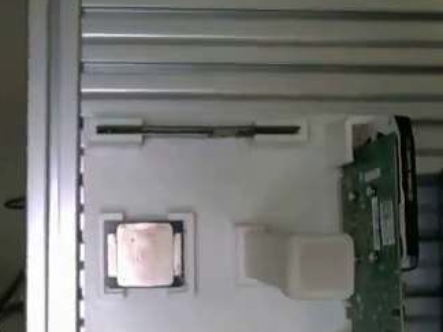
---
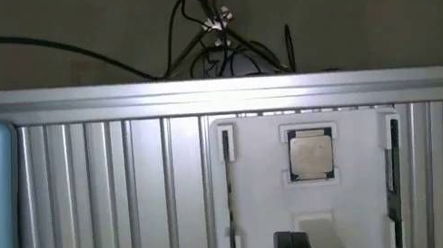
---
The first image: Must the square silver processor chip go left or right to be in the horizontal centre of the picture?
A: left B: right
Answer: B
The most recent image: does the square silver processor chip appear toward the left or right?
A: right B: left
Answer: A
